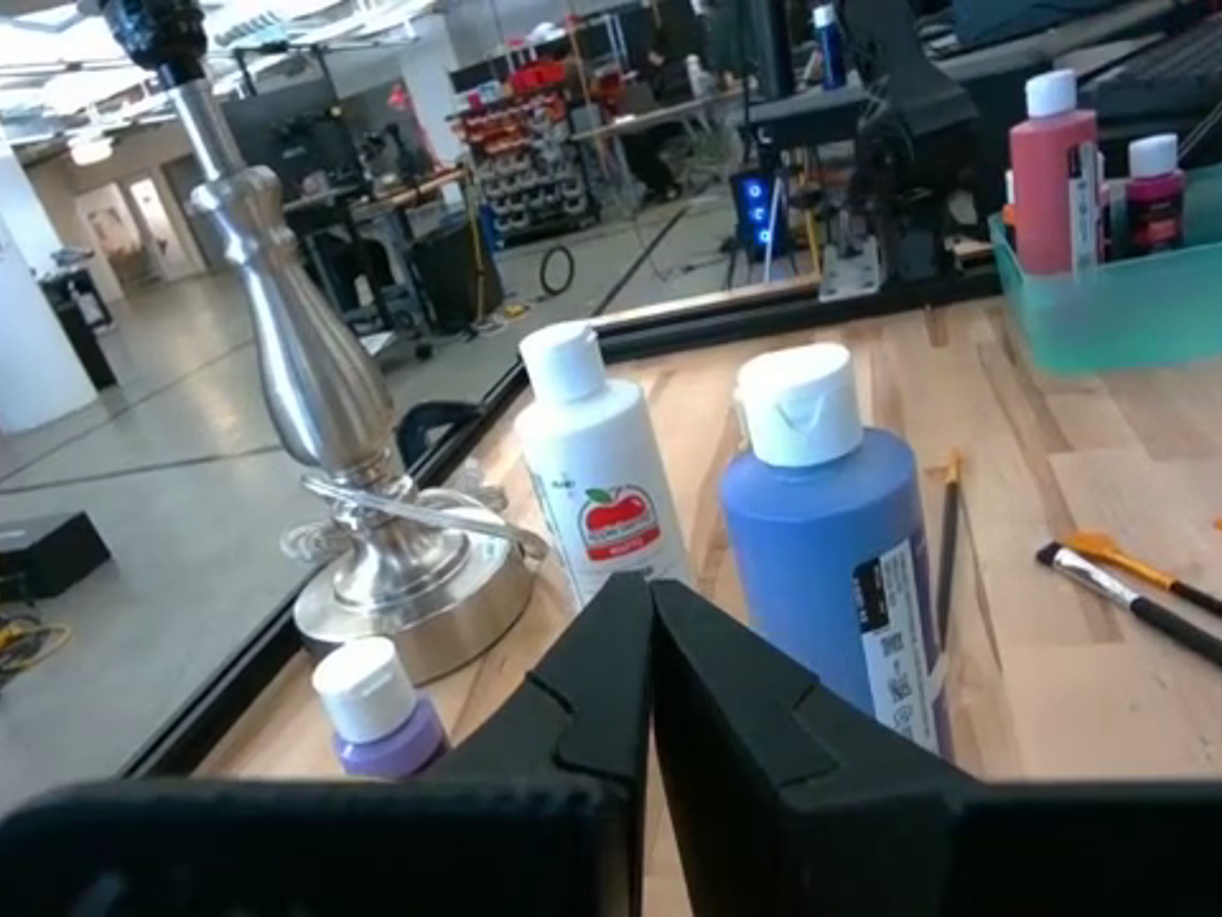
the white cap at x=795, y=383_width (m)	0.030
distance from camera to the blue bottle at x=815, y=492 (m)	0.211
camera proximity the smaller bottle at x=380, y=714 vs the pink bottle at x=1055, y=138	smaller bottle
